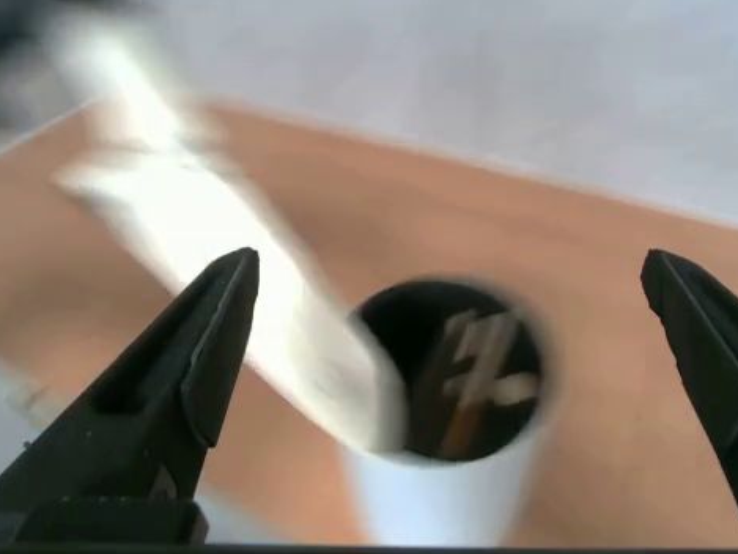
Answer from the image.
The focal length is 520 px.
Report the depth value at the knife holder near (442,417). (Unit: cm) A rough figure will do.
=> 32 cm.
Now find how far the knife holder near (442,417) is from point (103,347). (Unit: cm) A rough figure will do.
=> 51 cm.
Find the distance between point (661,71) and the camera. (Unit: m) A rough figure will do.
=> 0.55 m.
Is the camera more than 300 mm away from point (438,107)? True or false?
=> True.
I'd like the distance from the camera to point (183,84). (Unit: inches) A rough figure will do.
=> 40 in.
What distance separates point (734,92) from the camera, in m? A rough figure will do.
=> 0.53 m.
